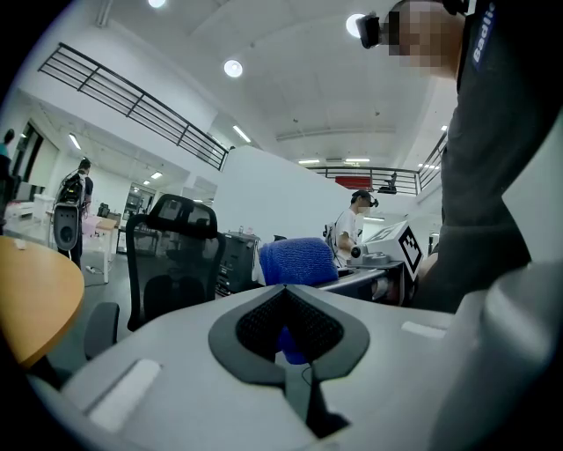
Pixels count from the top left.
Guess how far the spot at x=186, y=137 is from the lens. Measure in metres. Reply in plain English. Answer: About 2.86 meters from the camera.
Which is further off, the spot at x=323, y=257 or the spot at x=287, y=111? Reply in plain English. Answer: The spot at x=287, y=111 is deeper.
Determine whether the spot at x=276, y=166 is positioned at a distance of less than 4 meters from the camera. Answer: Yep.
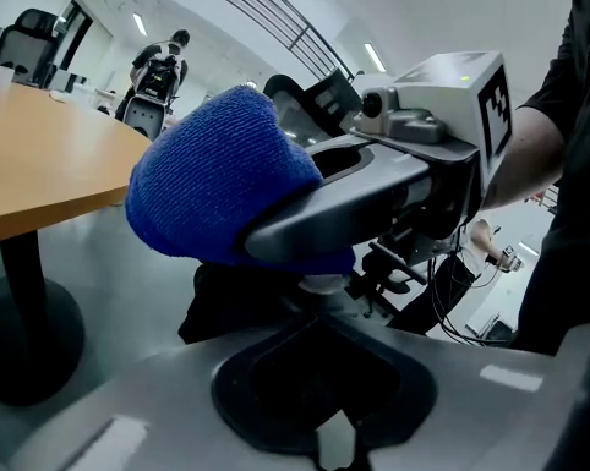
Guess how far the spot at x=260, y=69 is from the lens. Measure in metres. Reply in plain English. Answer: About 2.87 meters from the camera.
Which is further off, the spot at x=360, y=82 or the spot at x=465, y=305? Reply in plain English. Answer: The spot at x=360, y=82 is deeper.
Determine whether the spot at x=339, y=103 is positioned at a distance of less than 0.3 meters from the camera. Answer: Nope.
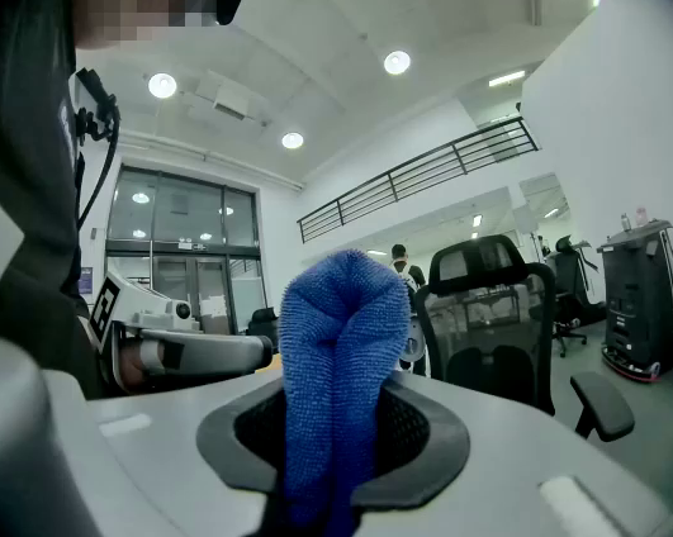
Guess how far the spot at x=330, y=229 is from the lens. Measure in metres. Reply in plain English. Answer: About 5.15 meters from the camera.
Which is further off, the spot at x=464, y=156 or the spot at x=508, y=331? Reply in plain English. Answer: The spot at x=464, y=156 is deeper.
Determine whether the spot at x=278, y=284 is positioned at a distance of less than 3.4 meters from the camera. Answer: Nope.
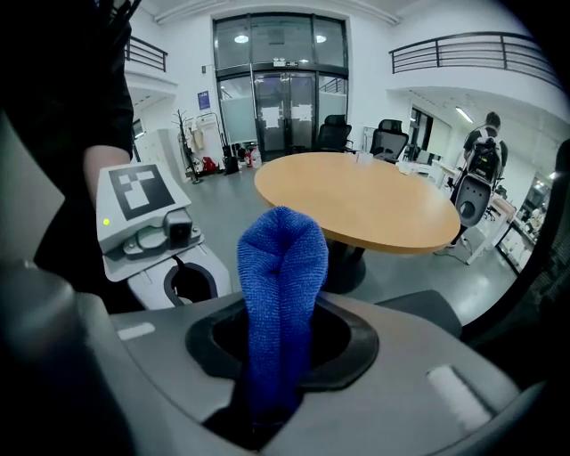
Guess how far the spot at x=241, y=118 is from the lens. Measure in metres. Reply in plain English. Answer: About 3.00 meters from the camera.
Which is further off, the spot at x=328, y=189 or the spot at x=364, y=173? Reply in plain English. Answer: The spot at x=364, y=173 is deeper.
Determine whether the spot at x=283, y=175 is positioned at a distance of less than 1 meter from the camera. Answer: Yep.
